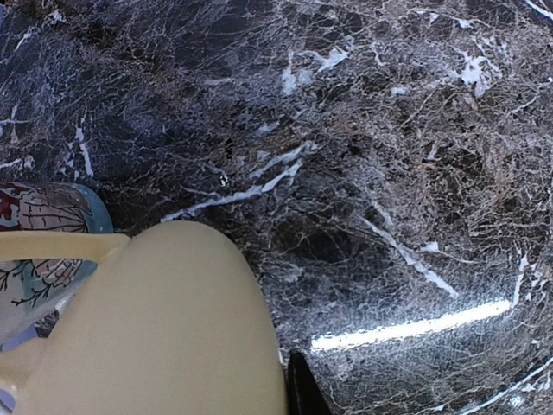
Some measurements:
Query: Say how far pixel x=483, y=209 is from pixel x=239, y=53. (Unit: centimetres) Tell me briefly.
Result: It's about 17.6 cm.
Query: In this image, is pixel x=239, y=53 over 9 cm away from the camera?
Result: yes
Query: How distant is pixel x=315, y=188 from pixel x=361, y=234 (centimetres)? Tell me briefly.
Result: It's about 3.7 cm.
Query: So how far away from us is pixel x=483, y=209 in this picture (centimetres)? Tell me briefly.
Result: The camera is 15.0 cm from pixel x=483, y=209.
